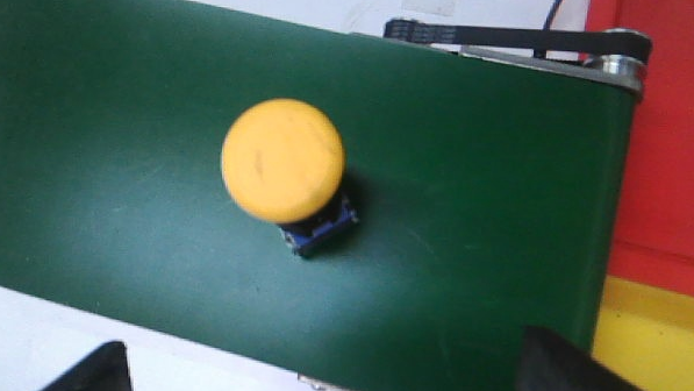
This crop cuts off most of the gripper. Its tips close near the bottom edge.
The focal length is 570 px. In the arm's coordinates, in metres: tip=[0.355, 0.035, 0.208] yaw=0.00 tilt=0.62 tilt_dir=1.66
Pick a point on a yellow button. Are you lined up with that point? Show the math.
Yellow button: pixel (283, 149)
Where the gripper would land if it went straight down: (353, 375)
Gap right in the image ~ -0.016 m
Gap up in the image ~ 0.065 m
Image right, in the arm's axes = (cos(yaw), sin(yaw)) = (cos(0.00), sin(0.00)) = (1.000, 0.000)
Image up, in the arm's axes = (-sin(yaw), cos(yaw)) = (0.000, 1.000)
Move = gap right * image right + gap up * image up = -0.016 * (1.000, 0.000) + 0.065 * (0.000, 1.000) = (-0.016, 0.065) m
New position = tip + move = (0.355, 0.035) + (-0.016, 0.065) = (0.339, 0.100) m
Length of the move = sqrt((-0.016)**2 + 0.065**2) = 0.067 m
Lined up (within 0.02 m)? 0.067 >= 0.02, so no
